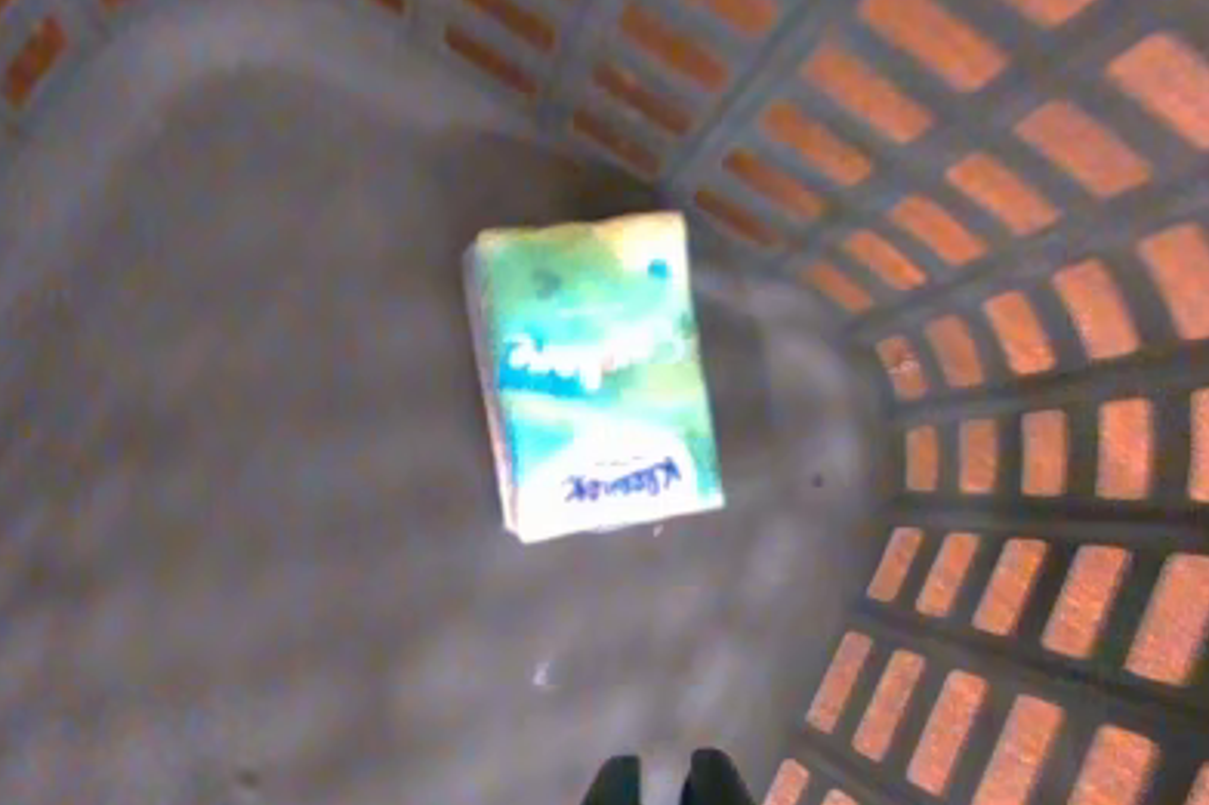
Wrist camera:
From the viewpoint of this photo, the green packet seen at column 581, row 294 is 22.9 centimetres away.
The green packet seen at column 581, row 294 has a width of 5.0 centimetres.
